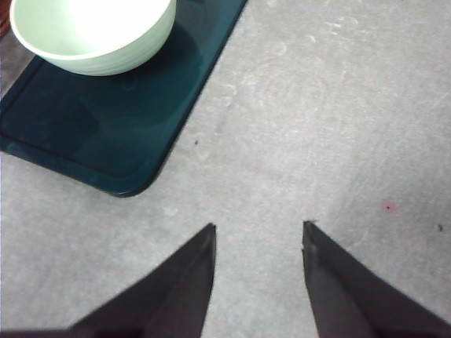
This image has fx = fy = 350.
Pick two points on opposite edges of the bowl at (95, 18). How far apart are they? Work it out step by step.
Physical size: about 12.4 cm
Edge pixels: (10, 18), (174, 18)
Size in the image = 174 - 10 = 164 px
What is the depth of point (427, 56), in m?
0.313
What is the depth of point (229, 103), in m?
0.308
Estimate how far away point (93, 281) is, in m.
0.256
